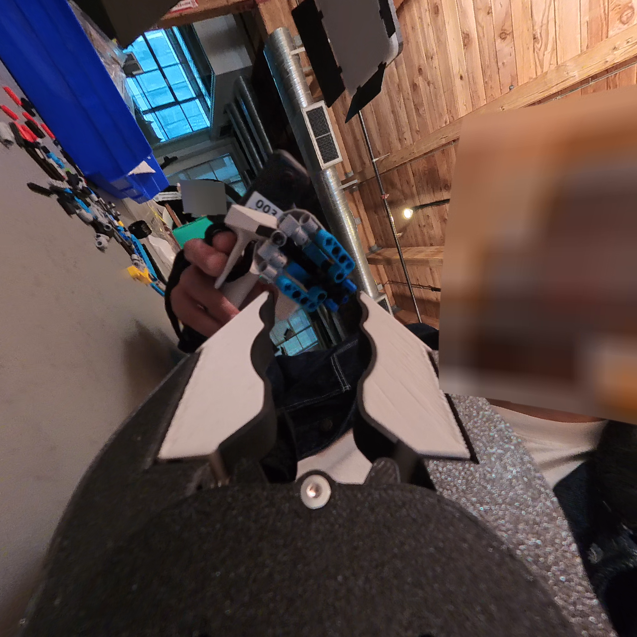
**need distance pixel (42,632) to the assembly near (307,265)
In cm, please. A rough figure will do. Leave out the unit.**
14

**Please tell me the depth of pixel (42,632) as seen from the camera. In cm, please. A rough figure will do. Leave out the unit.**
4

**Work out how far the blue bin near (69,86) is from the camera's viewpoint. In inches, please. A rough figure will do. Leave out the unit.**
14

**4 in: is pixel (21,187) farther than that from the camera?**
Yes.

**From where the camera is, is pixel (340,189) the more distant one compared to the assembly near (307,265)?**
Yes.

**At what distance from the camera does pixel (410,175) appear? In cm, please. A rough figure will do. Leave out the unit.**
337

